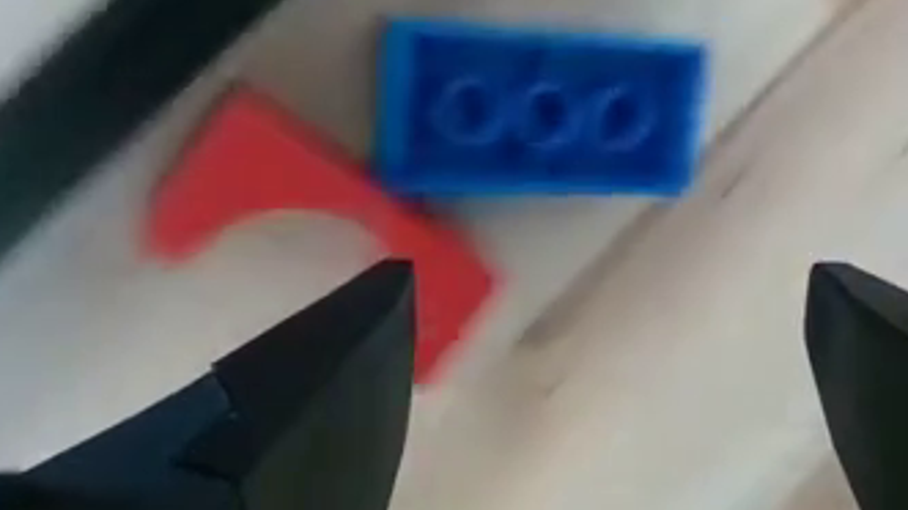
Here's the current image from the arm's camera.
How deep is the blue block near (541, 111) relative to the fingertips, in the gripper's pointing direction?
about 0.071 m
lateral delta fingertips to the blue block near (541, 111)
left 0.009 m
